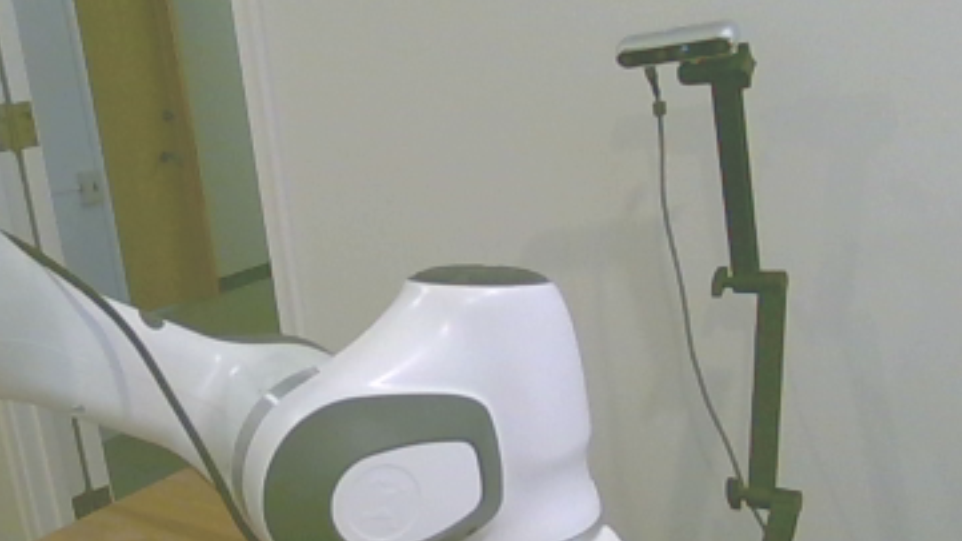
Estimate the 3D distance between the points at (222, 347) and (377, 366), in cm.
11.7
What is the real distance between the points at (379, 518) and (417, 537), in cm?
1.9
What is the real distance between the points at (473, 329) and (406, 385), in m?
0.040
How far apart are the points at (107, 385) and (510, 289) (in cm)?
20.1
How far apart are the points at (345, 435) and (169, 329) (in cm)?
13.9
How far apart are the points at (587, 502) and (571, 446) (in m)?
0.033
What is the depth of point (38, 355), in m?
0.488
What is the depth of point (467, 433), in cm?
44.9
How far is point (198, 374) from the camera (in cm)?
53.7
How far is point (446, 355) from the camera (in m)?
0.464
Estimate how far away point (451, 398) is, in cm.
45.7
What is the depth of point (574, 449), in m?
0.487
